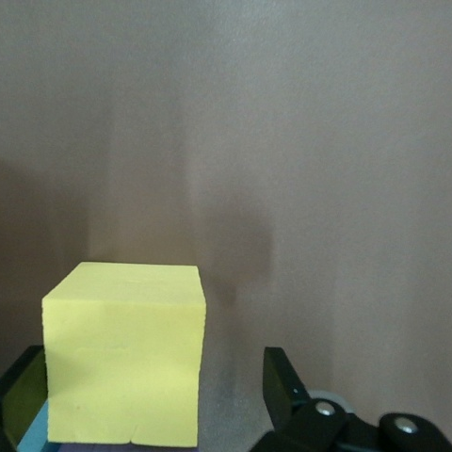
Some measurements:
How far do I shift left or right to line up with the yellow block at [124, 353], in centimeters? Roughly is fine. left: 1
